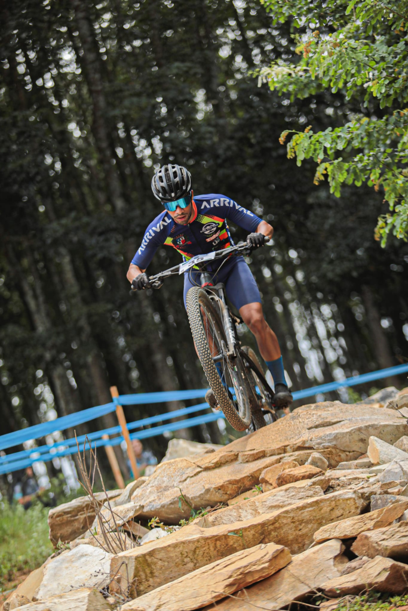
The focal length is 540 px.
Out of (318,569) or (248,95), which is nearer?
(318,569)

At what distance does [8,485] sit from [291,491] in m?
15.4

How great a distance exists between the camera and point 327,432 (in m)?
4.50

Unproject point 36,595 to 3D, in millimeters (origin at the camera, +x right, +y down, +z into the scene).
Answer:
(-1084, 1884, 3496)

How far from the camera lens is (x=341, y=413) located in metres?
5.02

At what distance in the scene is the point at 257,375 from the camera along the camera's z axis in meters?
5.42

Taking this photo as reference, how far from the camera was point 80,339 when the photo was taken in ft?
48.0

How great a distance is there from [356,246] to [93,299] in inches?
325

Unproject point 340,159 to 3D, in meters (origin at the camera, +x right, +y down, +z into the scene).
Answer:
(1.47, -1.58, 5.82)

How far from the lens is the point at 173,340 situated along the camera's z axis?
16641 millimetres

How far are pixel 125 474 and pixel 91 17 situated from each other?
37.5ft

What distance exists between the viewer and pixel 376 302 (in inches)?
612

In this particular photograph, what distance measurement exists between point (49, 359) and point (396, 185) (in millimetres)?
10766

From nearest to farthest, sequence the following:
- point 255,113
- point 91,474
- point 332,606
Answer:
point 332,606 < point 91,474 < point 255,113

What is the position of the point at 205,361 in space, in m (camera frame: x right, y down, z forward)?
(0.01, 0.46, 4.40)

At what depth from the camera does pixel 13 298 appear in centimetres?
1925

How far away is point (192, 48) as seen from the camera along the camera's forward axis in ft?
40.0

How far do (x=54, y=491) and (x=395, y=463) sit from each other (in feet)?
32.2

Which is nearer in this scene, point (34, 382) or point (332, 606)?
point (332, 606)

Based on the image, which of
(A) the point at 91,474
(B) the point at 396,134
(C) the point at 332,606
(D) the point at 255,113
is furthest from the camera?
(D) the point at 255,113

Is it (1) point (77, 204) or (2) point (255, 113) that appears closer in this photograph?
(2) point (255, 113)

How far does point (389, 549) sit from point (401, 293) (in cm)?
1365

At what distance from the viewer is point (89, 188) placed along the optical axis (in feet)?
65.8
